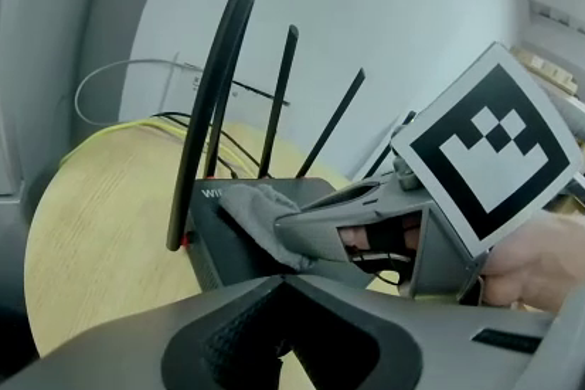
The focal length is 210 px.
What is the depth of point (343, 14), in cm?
49.1
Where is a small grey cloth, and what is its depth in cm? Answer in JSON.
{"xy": [255, 206], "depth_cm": 19.3}
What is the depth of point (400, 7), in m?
0.534
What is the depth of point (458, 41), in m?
0.738
